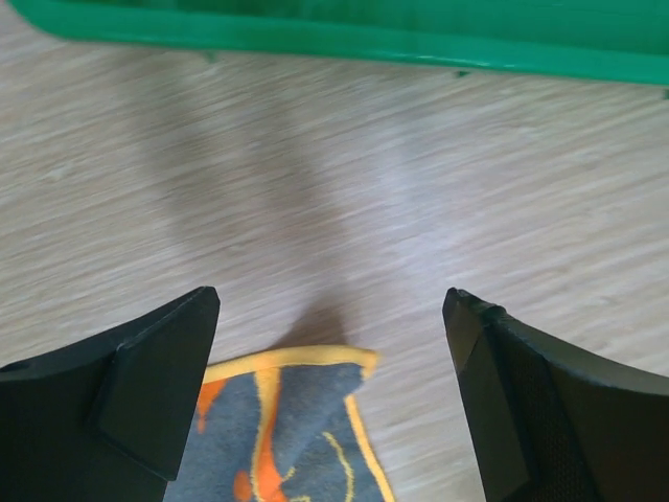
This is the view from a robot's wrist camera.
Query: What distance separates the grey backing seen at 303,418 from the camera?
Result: 26.2 centimeters
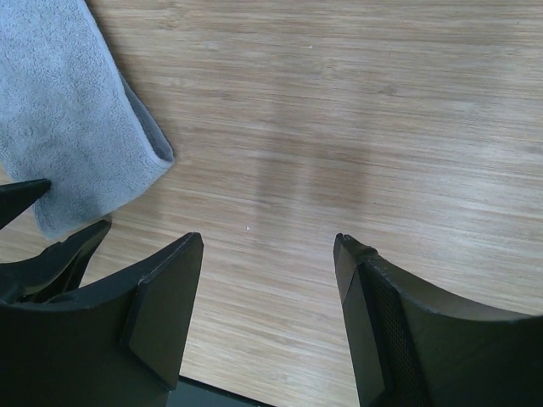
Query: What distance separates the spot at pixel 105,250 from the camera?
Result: 27.2 centimeters
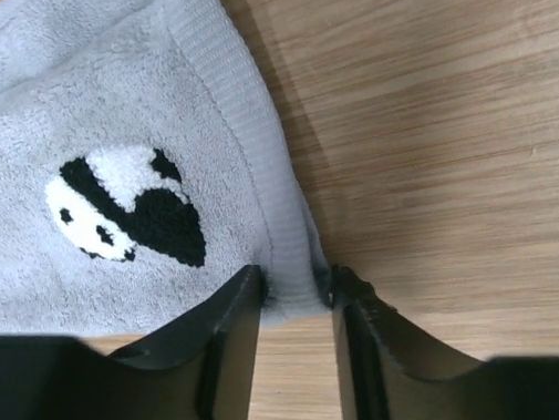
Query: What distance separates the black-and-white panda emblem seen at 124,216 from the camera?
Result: 15.9 centimeters
